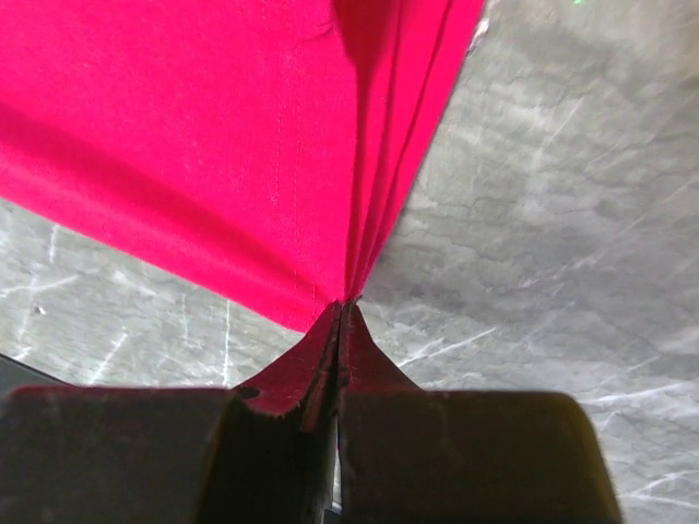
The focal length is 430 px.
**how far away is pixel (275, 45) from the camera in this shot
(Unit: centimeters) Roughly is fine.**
The depth is 12cm.

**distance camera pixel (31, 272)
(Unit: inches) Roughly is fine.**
I'd say 9in.

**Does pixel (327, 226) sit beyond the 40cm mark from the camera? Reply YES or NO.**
NO

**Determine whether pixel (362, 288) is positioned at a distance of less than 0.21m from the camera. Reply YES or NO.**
YES

